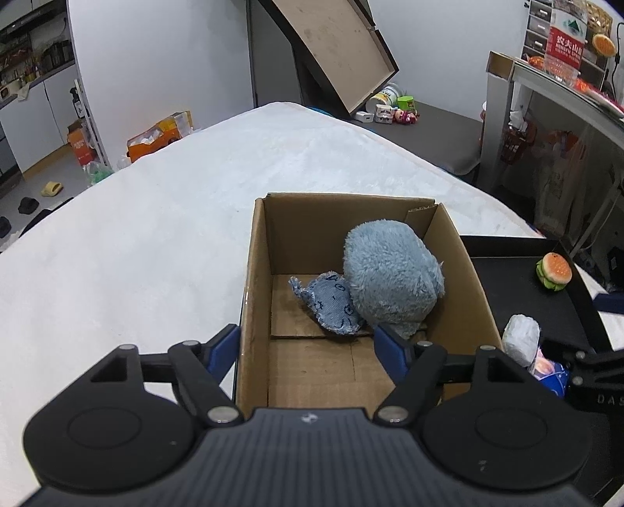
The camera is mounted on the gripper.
<question>Would you say the small denim pouch lies more than 7 inches from where the camera is? If it isn't there, say 'absent'.</question>
<answer>yes</answer>
<question>Find the fluffy blue plush and give the pixel. If it isn't there, say 'absent'.</question>
<answer>(390,273)</answer>
